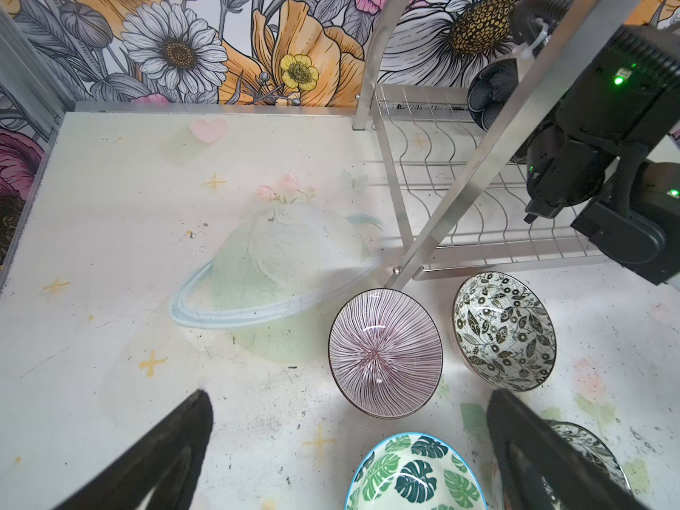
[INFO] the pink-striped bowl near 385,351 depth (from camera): 32.2 cm
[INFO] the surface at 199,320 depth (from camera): 32.6 cm
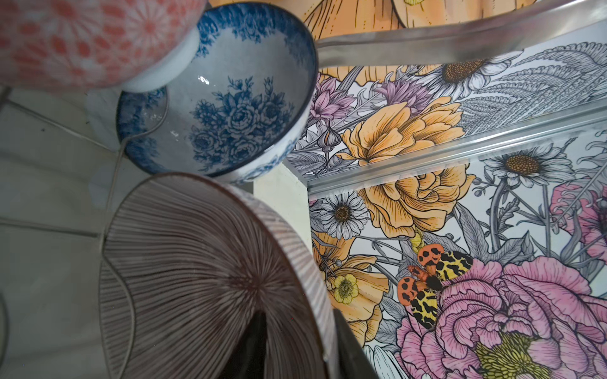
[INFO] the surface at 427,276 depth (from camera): 43.2 cm
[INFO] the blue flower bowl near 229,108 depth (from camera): 16.6 cm
